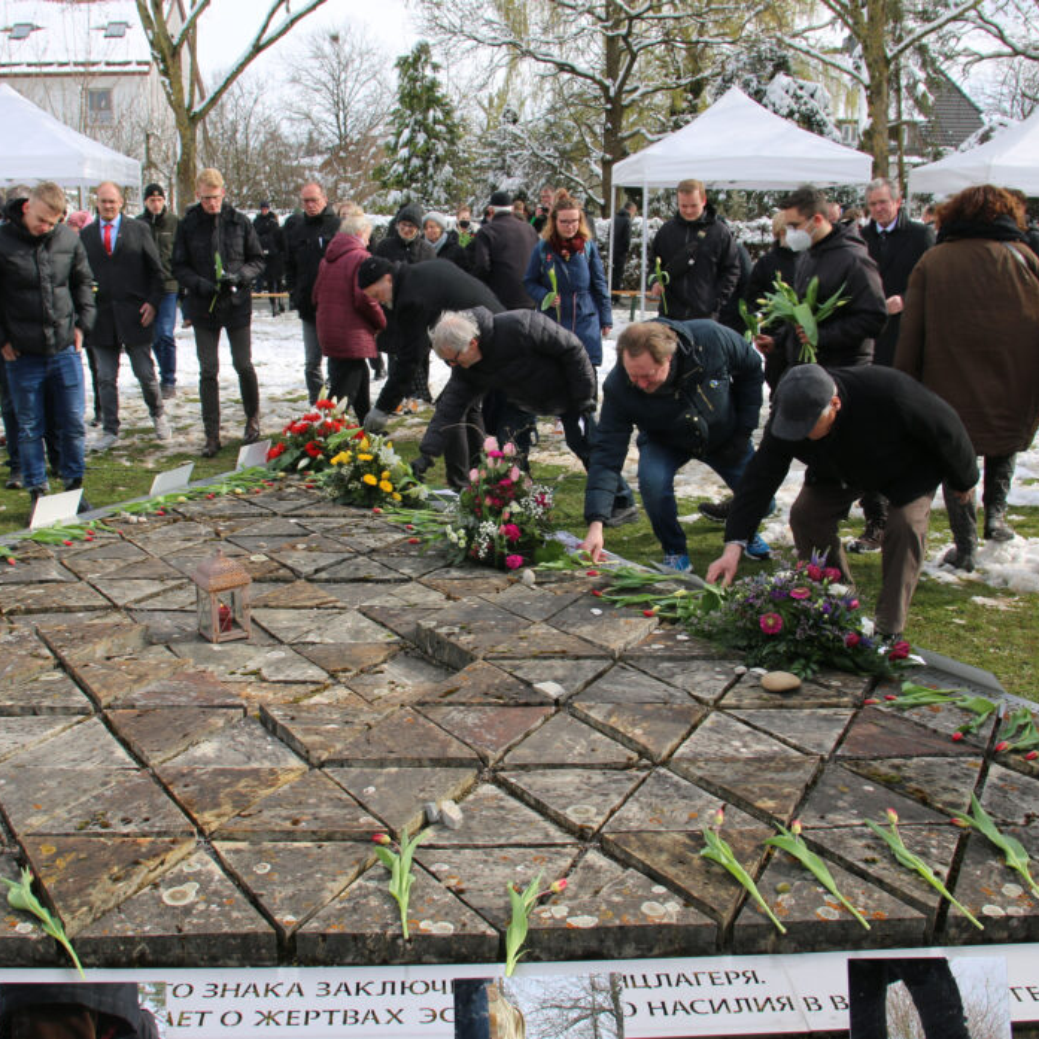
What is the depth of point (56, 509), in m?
5.504
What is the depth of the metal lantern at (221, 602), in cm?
400.8
